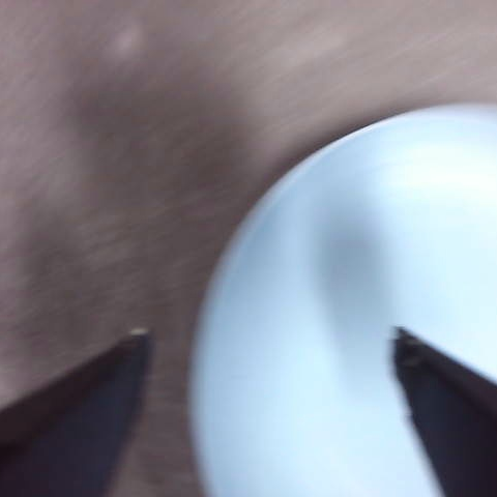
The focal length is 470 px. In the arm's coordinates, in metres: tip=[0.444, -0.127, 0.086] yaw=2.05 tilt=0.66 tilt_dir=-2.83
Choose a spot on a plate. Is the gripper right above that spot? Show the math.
Plate: at (450, 291)
Spot straight below the gripper: (252, 359)
Error right in the picture ≈ 0.089 m
Error up in the picture ≈ 0.029 m
Picture right, in the arm's axes = (cos(yaw), sin(yaw)) = (cos(2.05), sin(2.05)) = (-0.461, 0.887)
Picture up, in the arm's axes = (-sin(yaw), cos(yaw)) = (-0.887, -0.461)
Move = error right × picture right + error up × picture up = 0.089 × (-0.461, 0.887) + 0.029 × (-0.887, -0.461) = (-0.067, 0.066) m
Goal = tip + move = (0.444, -0.127) + (-0.067, 0.066) = (0.377, -0.061) m
Distance to move = √((-0.067)² + 0.066²) = 0.094 m
Lined up (within 0.02 m)? 0.094 ≥ 0.02, so no
